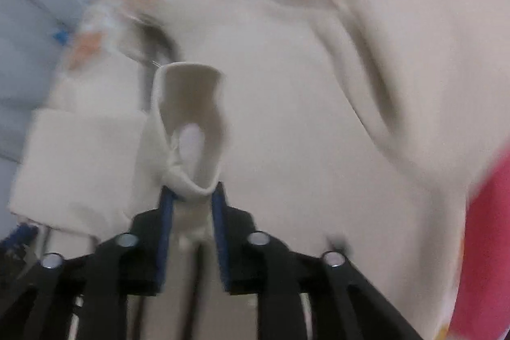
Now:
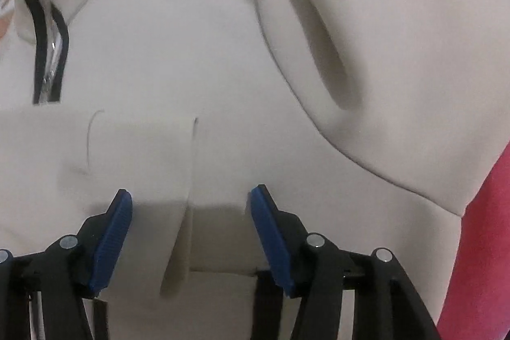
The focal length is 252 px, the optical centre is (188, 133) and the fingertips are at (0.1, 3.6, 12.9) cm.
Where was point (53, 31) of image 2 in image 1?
[166, 55]
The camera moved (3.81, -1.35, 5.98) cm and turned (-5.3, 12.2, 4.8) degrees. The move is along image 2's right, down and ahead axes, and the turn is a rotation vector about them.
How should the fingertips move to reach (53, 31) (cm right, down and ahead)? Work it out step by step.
Match in image 1: (166, 55)
Lens distortion: too large to triangulate
Estimated depth ~ 21.0 cm
Right of the camera ~ -13.6 cm
Down from the camera ~ -10.2 cm
Offset = (right, down, depth) - fingertips = (-13.6, -10.2, 21.0) - (0.1, 3.6, 12.9) = (-13.7, -13.8, 8.1) cm
Would closing now pinch that exact spot? no
